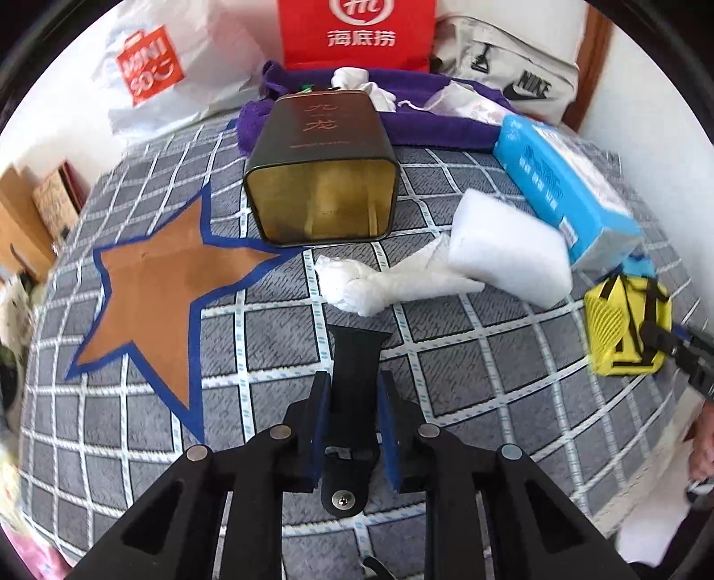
What's farther from the viewpoint: the white foam block seen at (504, 241) or the purple towel seen at (428, 125)?
[A] the purple towel [B] the white foam block
[A]
What's farther from the viewpoint: the open dark tin seen at (321, 178) or the blue tissue pack seen at (567, 196)?
[A] the blue tissue pack [B] the open dark tin
[A]
What's farther from the viewpoint: pixel (209, 127) or pixel (338, 176)?
[A] pixel (209, 127) [B] pixel (338, 176)
[A]
What's farther from the viewpoint: the crumpled white cloth seen at (370, 285) or pixel (212, 190)?
[A] pixel (212, 190) [B] the crumpled white cloth seen at (370, 285)
[A]
Checking: how far is pixel (349, 358) from my camera right now?
[A] 127 millimeters [B] 269 millimeters [C] 571 millimeters [D] 1213 millimeters
[A]
how far away is the blue tissue pack seen at (567, 196) from the crumpled white cloth seen at (370, 285)
[A] 339 millimeters [B] 670 millimeters [C] 172 millimeters
[C]
Please report the distance between the lens and pixel (527, 363).
[A] 63 millimeters [B] 278 millimeters [C] 133 millimeters
[C]
How far is pixel (417, 321) from where the picture was taken?
[A] 212 millimeters [B] 96 millimeters [C] 143 millimeters
[C]
